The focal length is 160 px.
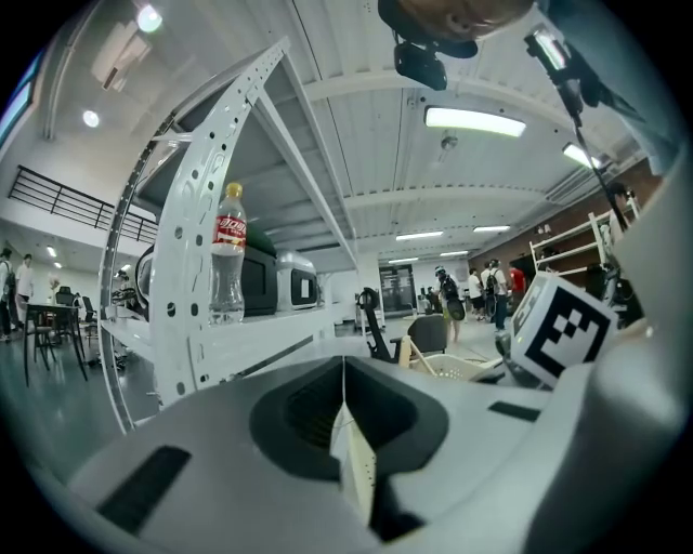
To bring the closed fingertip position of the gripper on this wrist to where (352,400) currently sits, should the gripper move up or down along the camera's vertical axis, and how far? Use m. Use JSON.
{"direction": "down", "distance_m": 0.030}

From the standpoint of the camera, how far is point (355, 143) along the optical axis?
1.668 metres

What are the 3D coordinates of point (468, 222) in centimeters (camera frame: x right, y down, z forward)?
(344.6, -154.2, 381.7)

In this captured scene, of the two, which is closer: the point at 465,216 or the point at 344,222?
the point at 344,222

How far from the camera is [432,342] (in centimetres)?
156.3

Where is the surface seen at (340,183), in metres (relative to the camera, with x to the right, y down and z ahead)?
(-0.073, -1.507, 2.405)

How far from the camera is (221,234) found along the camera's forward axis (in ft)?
0.678

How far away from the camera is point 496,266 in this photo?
2.750m

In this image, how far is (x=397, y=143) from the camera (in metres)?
1.666

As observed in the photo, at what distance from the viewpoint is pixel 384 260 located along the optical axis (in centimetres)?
505.9

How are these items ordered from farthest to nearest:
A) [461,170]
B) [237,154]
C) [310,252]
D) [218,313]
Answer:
1. [461,170]
2. [310,252]
3. [237,154]
4. [218,313]

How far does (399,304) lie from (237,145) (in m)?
5.277

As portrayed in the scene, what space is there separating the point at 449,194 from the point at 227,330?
3486 millimetres

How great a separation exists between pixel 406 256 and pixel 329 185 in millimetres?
4289

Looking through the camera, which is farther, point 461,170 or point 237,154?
point 461,170

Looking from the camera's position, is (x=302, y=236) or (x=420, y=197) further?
(x=420, y=197)

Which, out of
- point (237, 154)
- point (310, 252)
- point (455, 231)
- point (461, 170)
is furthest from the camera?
point (455, 231)

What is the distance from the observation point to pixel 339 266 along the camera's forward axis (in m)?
1.702

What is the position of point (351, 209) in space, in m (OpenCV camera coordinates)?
(0.118, -1.282, 2.939)

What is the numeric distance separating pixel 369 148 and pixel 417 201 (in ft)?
4.988

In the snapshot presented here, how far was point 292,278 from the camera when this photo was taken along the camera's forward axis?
0.610 meters

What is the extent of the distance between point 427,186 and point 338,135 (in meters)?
1.829

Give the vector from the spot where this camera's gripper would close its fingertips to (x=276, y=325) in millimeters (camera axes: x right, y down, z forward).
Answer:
(-108, 17, 114)

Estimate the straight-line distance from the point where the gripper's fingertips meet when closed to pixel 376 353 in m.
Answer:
1.206

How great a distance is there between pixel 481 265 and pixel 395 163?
467.0 centimetres

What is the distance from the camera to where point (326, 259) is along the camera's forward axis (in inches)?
54.17

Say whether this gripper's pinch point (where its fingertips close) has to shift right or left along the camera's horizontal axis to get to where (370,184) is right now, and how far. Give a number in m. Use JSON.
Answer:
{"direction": "right", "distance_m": 0.419}
